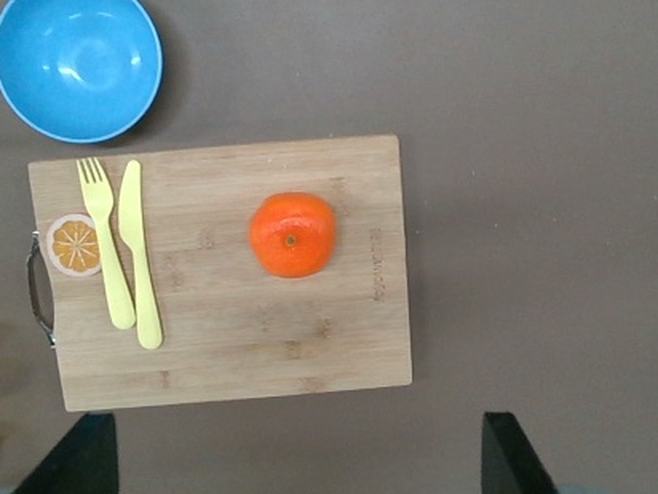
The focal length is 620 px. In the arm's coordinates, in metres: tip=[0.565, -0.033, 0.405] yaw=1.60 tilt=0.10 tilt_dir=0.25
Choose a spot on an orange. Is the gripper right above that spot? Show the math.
Orange: at (294, 224)
Where the gripper would land: (319, 182)
Gap right in the picture ≈ -0.021 m
Gap up in the picture ≈ -0.024 m
Picture right, in the arm's axes = (cos(yaw), sin(yaw)) = (cos(1.60), sin(1.60)) = (-0.029, 1.000)
Picture up, in the arm's axes = (-sin(yaw), cos(yaw)) = (-1.000, -0.029)
Move = gap right × picture right + gap up × picture up = -0.021 × (-0.029, 1.000) + (-0.024) × (-1.000, -0.029) = (0.025, -0.020) m
Goal = tip + move = (0.565, -0.033) + (0.025, -0.020) = (0.590, -0.053) m
Length of the move = √(0.025² + (-0.020)²) = 0.032 m
Lined up (within 0.02 m)? 0.032 ≥ 0.02, so no
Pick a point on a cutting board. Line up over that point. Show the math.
Cutting board: at (251, 333)
Where the gripper would land: (319, 182)
Gap right in the picture ≈ -0.068 m
Gap up in the picture ≈ -0.140 m
Picture right, in the arm's axes = (cos(yaw), sin(yaw)) = (cos(1.60), sin(1.60)) = (-0.029, 1.000)
Picture up, in the arm's axes = (-sin(yaw), cos(yaw)) = (-1.000, -0.029)
Move = gap right × picture right + gap up × picture up = -0.068 × (-0.029, 1.000) + (-0.140) × (-1.000, -0.029) = (0.142, -0.064) m
Goal = tip + move = (0.565, -0.033) + (0.142, -0.064) = (0.707, -0.097) m
Length of the move = √(0.142² + (-0.064)²) = 0.156 m
Lined up before the move (within 0.02 m)? 0.156 ≥ 0.02, so no
